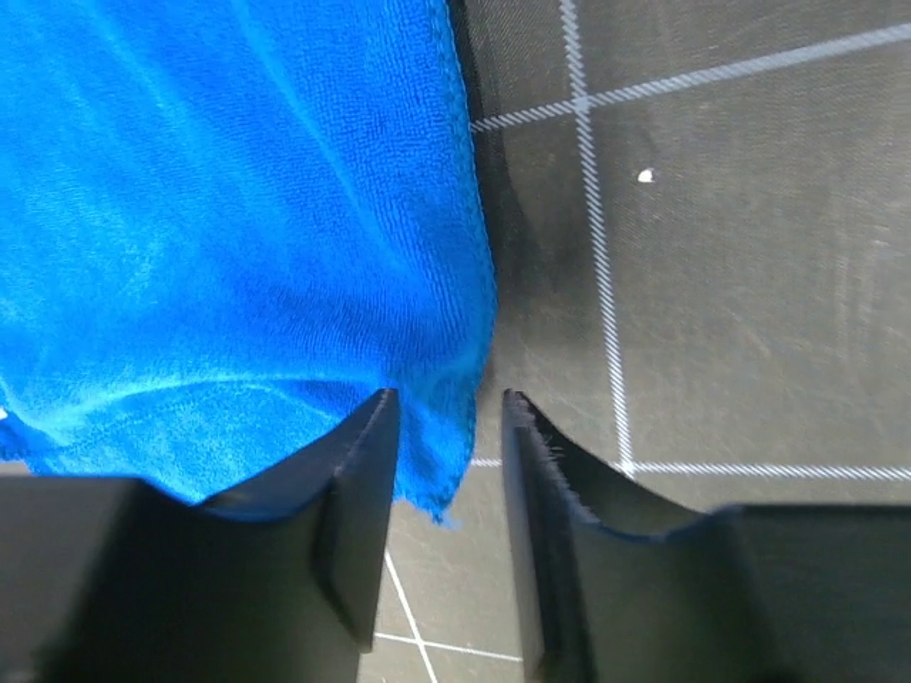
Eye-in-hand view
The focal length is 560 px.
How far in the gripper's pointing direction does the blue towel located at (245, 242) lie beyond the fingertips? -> 5.2 cm
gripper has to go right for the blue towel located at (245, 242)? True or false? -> false
